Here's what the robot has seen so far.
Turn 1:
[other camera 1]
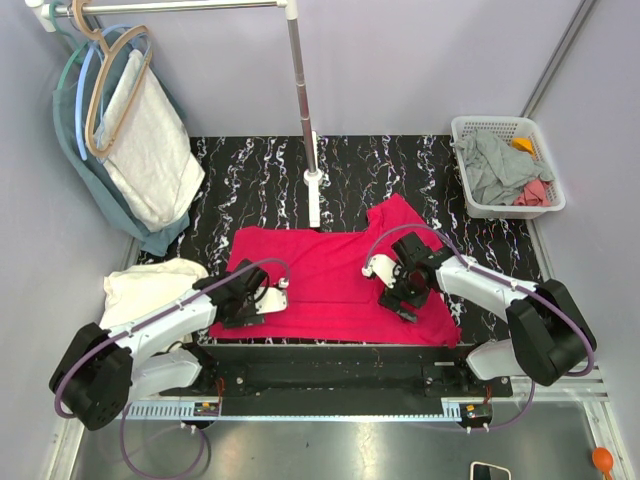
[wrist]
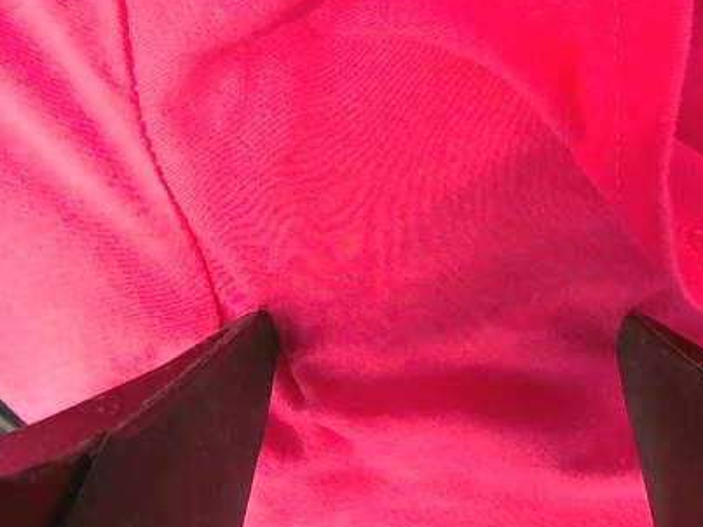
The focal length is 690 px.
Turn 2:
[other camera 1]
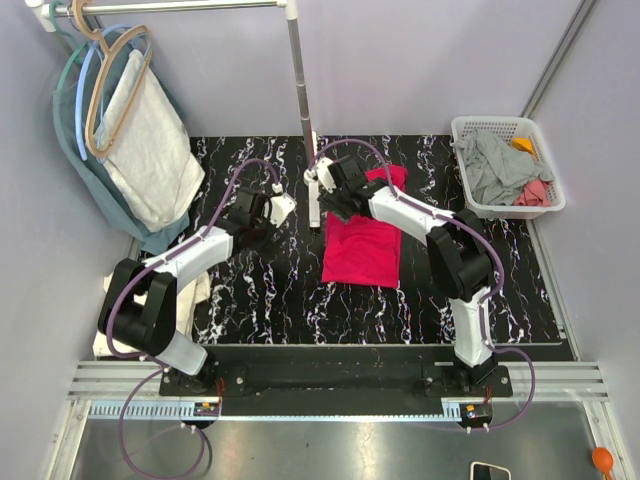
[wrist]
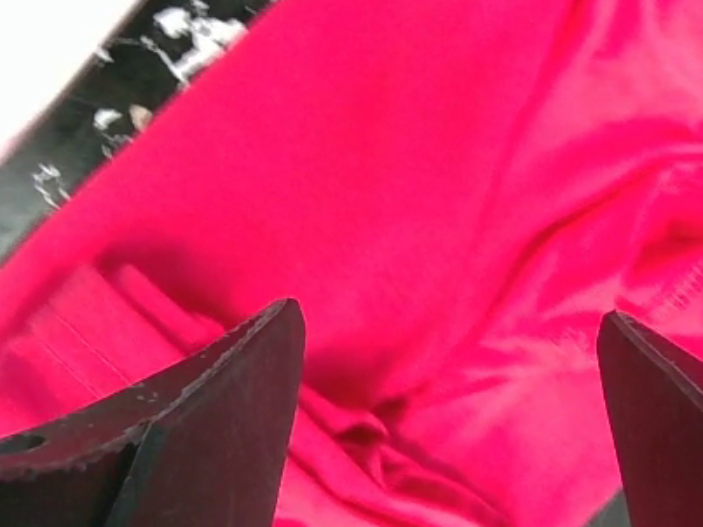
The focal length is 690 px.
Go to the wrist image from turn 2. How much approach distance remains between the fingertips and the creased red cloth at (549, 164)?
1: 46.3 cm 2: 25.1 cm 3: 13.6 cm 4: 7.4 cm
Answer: 4
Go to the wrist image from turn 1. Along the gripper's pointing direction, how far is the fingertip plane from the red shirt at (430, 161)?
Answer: 0.8 cm
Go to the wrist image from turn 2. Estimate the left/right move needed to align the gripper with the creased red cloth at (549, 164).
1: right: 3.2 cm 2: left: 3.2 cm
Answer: 1
